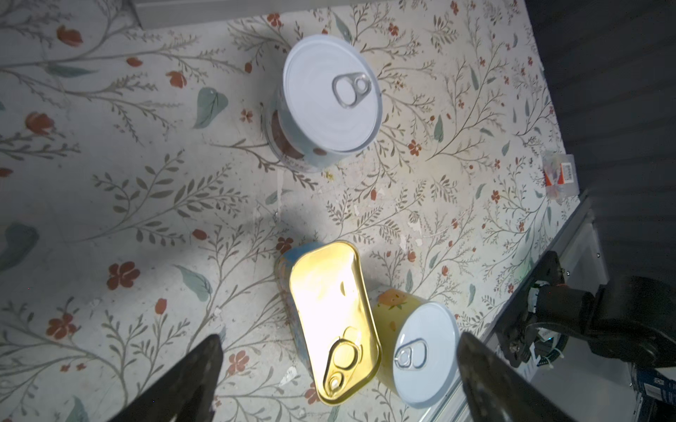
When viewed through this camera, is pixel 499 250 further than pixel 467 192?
Yes

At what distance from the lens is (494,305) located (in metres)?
0.330

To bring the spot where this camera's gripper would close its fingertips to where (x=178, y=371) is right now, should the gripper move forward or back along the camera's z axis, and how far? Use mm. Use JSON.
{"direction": "back", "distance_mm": 22}

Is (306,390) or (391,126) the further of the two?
(391,126)

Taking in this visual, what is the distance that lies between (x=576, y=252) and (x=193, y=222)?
0.647 meters

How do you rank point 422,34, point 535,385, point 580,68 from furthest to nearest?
point 580,68 → point 535,385 → point 422,34

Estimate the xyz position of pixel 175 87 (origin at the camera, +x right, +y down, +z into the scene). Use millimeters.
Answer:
(-115, -82, 168)

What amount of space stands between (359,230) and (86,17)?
0.237 meters

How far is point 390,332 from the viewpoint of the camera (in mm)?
180

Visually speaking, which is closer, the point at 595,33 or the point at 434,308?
the point at 434,308

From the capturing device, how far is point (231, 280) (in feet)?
0.589

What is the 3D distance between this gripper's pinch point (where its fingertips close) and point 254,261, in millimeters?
115

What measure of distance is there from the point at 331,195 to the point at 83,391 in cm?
20.1

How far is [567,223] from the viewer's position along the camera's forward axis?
0.448m

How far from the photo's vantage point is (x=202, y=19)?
17.5 centimetres

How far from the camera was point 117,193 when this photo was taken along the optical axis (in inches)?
5.94

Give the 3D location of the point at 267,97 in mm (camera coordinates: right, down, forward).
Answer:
(-59, -89, 198)

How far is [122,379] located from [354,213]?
198mm

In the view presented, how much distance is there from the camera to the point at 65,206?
0.140 metres

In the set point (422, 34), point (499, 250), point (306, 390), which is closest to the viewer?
point (306, 390)

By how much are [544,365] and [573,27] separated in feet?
1.818

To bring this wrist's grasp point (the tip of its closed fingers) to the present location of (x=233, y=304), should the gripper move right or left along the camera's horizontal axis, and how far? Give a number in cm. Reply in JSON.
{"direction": "left", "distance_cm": 7.8}

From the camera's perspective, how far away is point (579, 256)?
470 mm

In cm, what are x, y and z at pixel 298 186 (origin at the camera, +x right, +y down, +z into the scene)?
(-3.5, -2.0, 20.7)

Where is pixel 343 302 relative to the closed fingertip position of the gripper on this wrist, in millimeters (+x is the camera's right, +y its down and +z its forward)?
(5, 10, 75)

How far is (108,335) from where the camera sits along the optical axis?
146 mm

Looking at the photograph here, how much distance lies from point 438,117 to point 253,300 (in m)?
0.281
